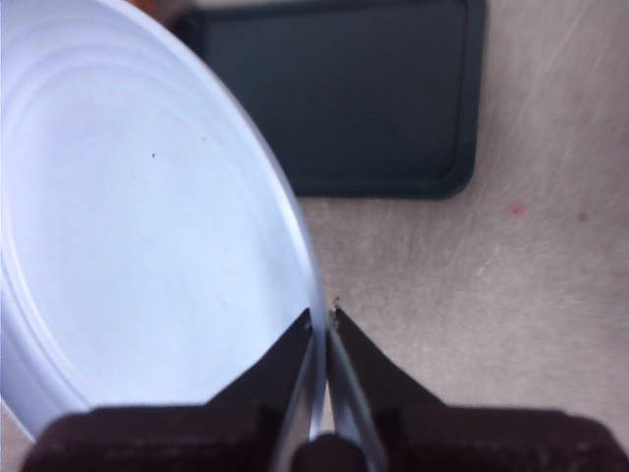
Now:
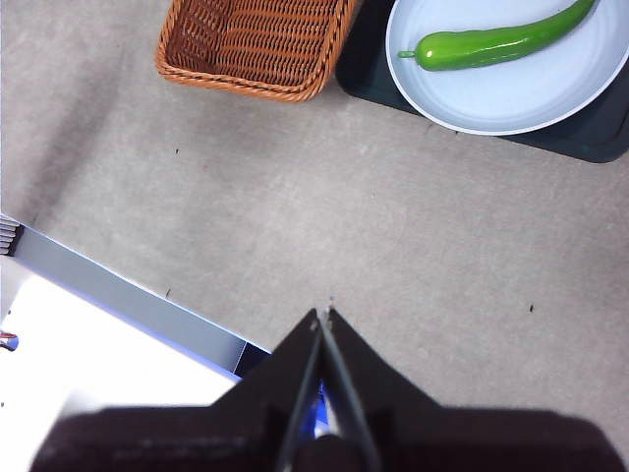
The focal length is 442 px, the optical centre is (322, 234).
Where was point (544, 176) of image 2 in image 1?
[393, 230]
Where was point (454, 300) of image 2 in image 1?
hidden
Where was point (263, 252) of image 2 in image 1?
hidden
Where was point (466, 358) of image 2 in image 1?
out of view
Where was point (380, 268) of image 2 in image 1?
hidden
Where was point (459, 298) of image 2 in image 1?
hidden
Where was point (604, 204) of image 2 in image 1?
[466, 245]
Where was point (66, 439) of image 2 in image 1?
on the gripper
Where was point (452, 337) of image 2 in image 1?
hidden
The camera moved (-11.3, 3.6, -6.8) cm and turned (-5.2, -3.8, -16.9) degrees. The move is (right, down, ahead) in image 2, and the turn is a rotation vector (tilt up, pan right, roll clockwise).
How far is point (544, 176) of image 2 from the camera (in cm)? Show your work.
Match in image 1: (393, 230)
Lens distortion: small
Corrected for the turn = (393, 230) rotated by (5.2, 3.8, 16.9) degrees = (427, 216)
Disparity in x = 427 - 544 = -117 px
Pixels from centre = 427 - 322 = 105 px
Depth = (focal length × move right - pixels from centre × move ahead) / disparity = (442 × (-11.3) - 105 × (-6.8)) / (-117) = (-4994.6 - (-714)) / (-117) = -4280.6 / (-117) = 36.6 cm
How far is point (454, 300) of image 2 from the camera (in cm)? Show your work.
Match in image 1: hidden, so can't triangulate
Depth ≈ 37.6 cm
